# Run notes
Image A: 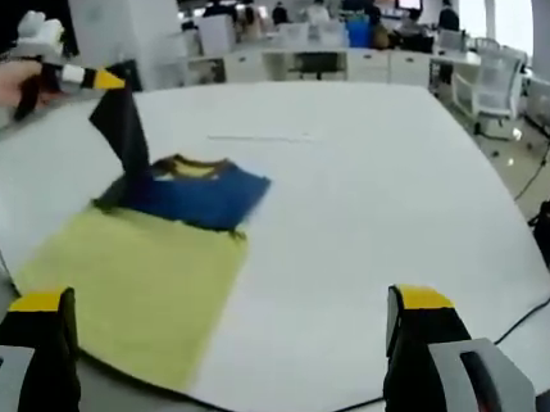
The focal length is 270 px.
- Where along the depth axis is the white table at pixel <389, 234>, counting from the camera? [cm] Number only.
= 38.2
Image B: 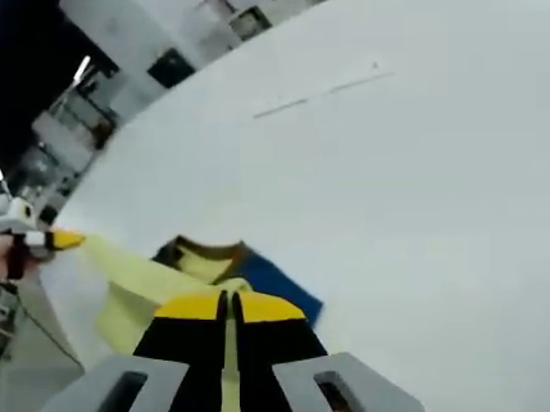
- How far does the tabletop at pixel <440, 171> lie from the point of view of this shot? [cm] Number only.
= 23.0
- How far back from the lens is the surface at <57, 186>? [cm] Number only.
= 457.8
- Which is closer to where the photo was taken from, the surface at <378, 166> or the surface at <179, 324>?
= surface at <179, 324>
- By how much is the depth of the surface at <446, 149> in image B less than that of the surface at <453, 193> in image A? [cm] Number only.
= 20.0
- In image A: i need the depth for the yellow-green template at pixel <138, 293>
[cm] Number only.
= 31.8
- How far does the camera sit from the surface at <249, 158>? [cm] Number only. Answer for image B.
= 44.3
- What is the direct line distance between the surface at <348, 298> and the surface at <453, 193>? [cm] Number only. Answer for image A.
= 30.7
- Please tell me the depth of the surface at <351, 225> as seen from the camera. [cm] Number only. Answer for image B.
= 26.3
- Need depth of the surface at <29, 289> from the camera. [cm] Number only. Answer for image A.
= 29.5
